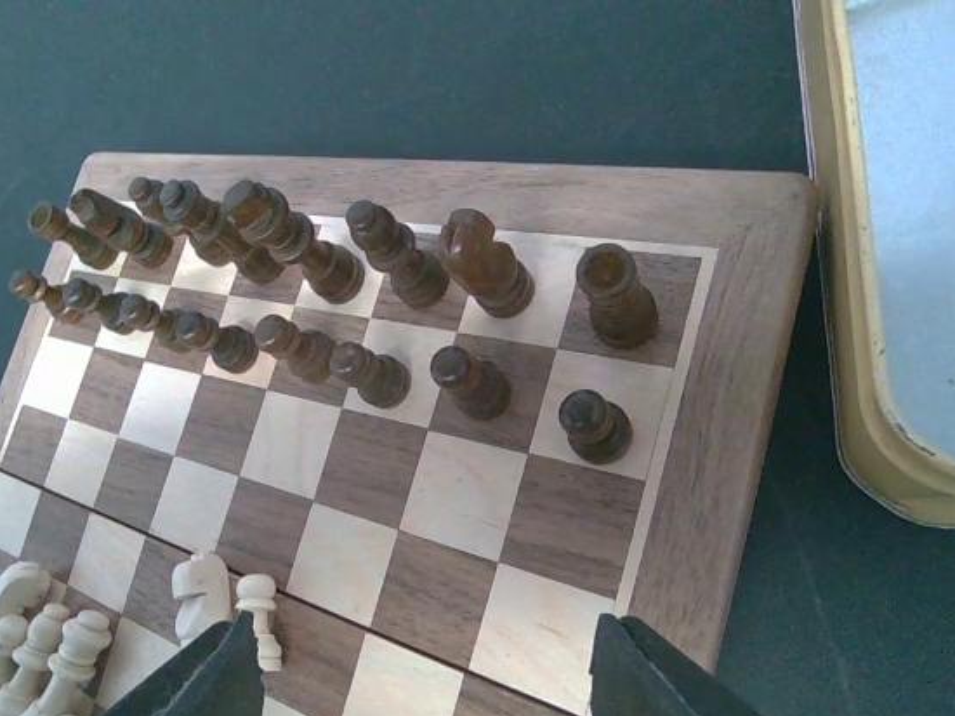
The approach-axis offset between the TCP and the pale cream turned chessman @ (87,635) is 94 mm.
Counting only the direction the gripper points, the square tan-and-brown chessboard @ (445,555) is ahead of the jaw tips by 78 mm.
Centering the tool tip on the square tan-and-brown chessboard calls for a sideways translation of 6 mm to the right.
